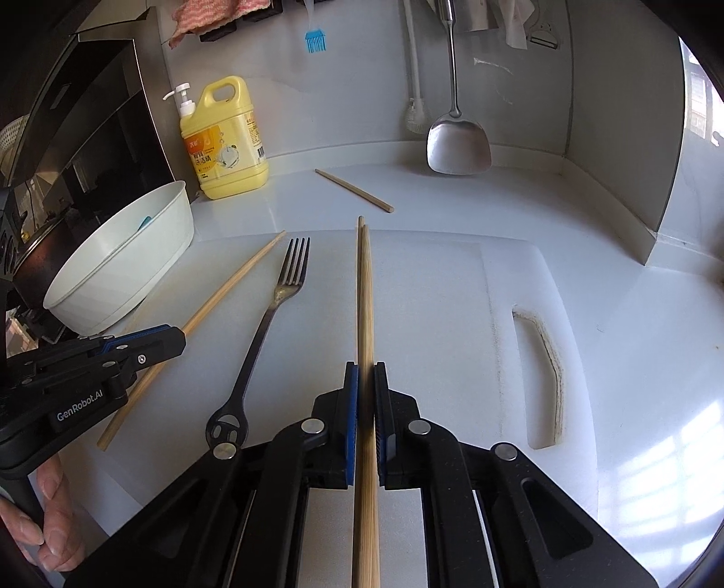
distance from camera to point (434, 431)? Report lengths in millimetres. About 72 mm.
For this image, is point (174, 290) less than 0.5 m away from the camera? Yes.
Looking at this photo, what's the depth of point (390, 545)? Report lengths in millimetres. About 88 mm.
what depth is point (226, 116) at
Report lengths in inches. About 12.9 in.
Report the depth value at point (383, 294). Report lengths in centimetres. About 19.3 cm.
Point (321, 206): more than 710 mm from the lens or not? No.
